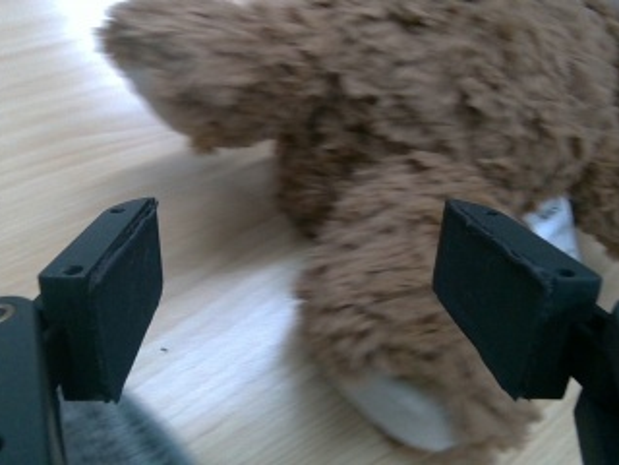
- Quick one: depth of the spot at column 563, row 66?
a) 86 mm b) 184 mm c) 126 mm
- b) 184 mm
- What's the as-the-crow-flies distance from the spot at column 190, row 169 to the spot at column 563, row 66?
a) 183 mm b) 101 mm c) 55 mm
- a) 183 mm
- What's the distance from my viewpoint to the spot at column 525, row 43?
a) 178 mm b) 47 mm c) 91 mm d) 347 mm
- a) 178 mm
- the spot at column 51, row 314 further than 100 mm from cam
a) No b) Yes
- a) No
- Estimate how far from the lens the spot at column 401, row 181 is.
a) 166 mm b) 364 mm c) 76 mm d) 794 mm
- a) 166 mm
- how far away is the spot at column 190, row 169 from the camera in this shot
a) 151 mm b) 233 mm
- b) 233 mm
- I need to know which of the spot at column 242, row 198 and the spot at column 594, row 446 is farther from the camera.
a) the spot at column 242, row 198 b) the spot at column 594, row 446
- a) the spot at column 242, row 198
